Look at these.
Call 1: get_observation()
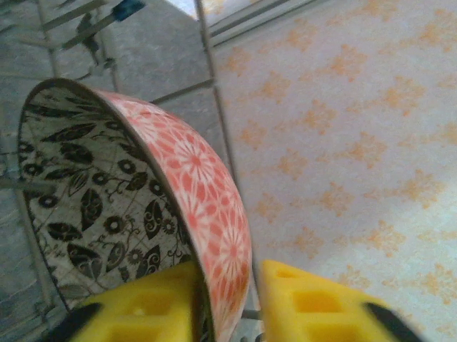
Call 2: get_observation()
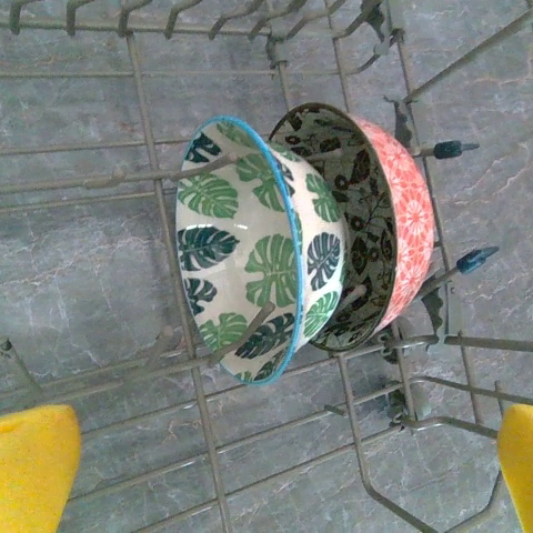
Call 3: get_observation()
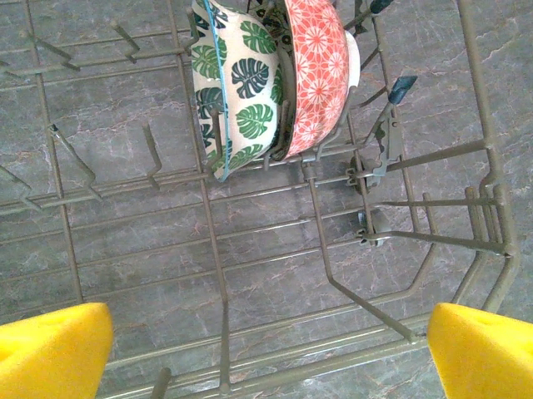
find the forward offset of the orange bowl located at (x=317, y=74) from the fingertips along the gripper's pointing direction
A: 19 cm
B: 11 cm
B: 11 cm
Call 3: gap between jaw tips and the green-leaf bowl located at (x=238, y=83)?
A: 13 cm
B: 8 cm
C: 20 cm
A: 13 cm
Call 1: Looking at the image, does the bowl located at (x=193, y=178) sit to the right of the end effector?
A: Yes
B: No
B: No
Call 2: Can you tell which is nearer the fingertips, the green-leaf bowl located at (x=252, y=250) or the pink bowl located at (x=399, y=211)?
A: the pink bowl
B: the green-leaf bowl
A: the pink bowl
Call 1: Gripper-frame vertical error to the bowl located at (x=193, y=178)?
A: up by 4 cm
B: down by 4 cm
A: up by 4 cm
